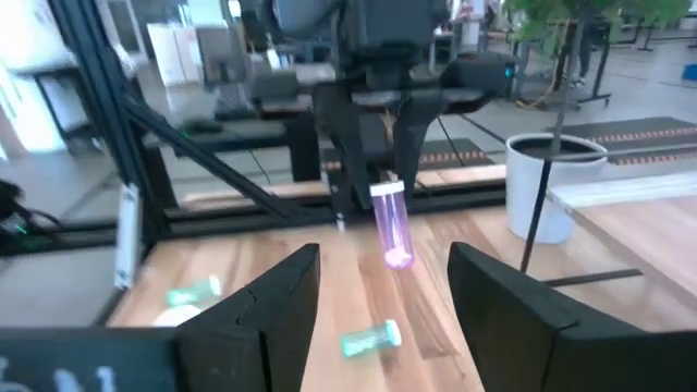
the pink bottle near 391,222 longest visible dimension: 6.5 cm
the pink bottle near 391,222 grip opening: 2.3 cm
